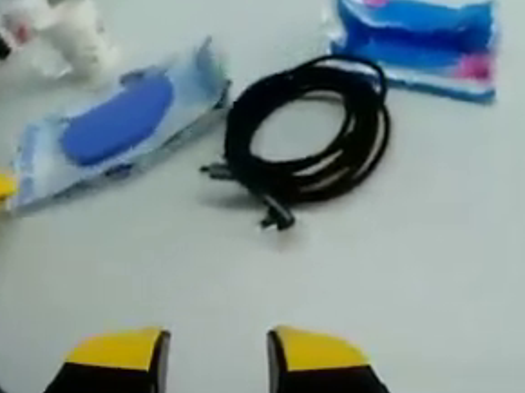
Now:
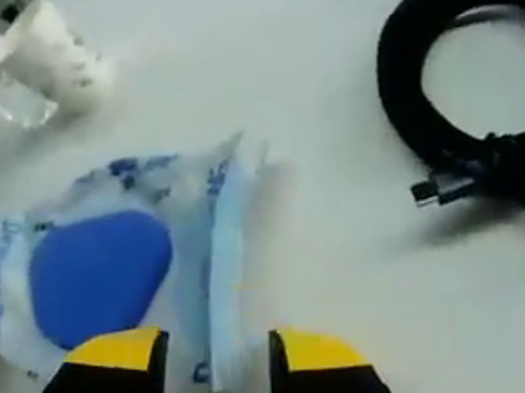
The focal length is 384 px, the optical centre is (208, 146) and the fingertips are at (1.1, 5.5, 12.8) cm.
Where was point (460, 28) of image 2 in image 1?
[305, 100]
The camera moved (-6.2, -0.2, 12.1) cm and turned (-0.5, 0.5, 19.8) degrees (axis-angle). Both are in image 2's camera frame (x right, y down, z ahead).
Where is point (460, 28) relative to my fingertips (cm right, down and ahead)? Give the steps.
Same point in image 1: (305, 100)
Lens distortion: too large to triangulate
Depth ≈ 13.7 cm
Right of the camera ≈ 11.1 cm
Down from the camera ≈ -5.3 cm
From the fingertips = (right, down, depth) − fingertips = (11.1, -5.3, 13.7) − (1.1, 5.5, 12.8) = (10.0, -10.8, 0.9) cm
Would the fingertips close on that exact spot? no
